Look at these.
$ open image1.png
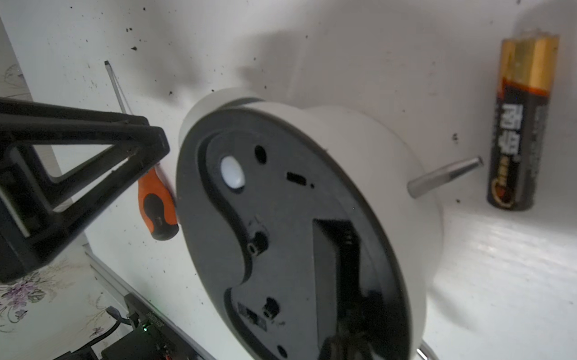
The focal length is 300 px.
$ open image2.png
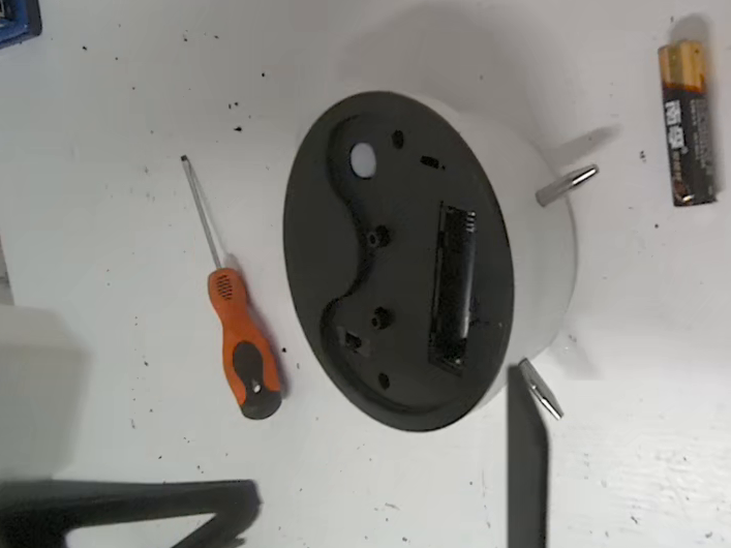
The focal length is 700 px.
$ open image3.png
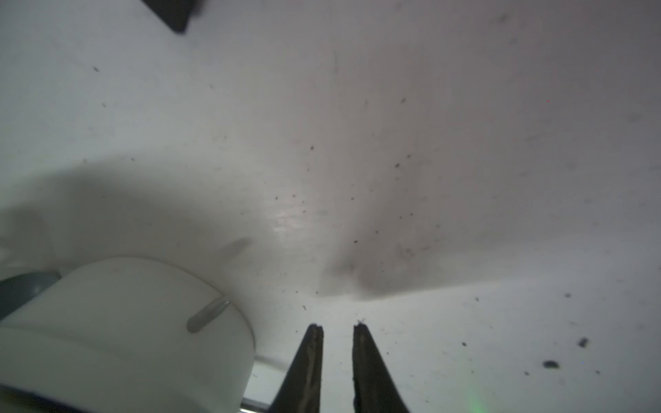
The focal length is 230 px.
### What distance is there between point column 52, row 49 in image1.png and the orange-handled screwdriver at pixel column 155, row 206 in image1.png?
Roughly 25.0 centimeters

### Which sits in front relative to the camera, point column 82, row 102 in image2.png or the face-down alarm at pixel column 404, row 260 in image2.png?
The face-down alarm at pixel column 404, row 260 in image2.png

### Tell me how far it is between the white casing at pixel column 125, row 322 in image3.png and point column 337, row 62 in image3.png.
Roughly 11.0 centimeters

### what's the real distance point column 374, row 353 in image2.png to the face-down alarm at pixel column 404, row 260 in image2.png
Roughly 3.7 centimeters

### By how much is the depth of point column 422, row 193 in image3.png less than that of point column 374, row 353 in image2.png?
18.0 centimeters

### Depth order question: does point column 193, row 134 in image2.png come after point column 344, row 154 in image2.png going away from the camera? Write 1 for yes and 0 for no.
1

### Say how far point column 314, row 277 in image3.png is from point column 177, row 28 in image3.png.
Roughly 9.1 centimeters

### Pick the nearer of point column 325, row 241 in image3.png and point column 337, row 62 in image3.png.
Point column 337, row 62 in image3.png

